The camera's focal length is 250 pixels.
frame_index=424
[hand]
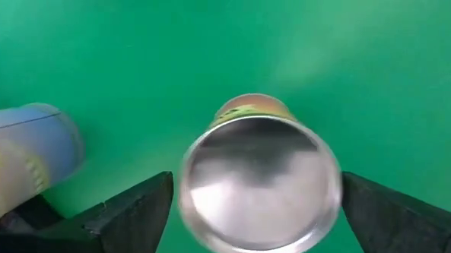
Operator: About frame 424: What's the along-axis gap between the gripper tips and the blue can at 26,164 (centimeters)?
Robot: 4.9 cm
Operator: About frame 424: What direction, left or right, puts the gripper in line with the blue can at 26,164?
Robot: Left
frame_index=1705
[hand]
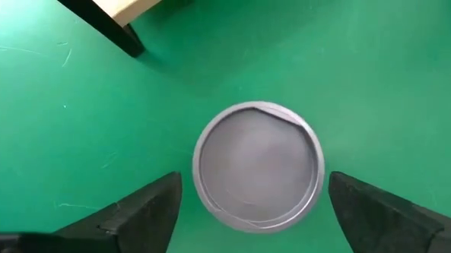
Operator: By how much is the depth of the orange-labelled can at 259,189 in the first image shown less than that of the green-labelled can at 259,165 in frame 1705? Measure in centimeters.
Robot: 2.1 cm
